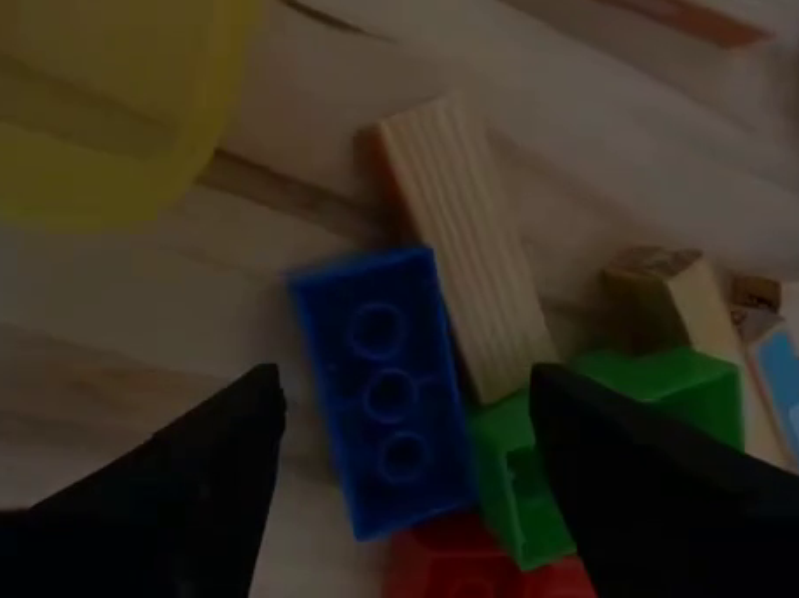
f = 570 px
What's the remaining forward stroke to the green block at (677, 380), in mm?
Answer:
25 mm more.
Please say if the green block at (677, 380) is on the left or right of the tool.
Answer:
Right, that's it.
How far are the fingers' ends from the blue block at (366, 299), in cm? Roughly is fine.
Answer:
That's about 3 cm.
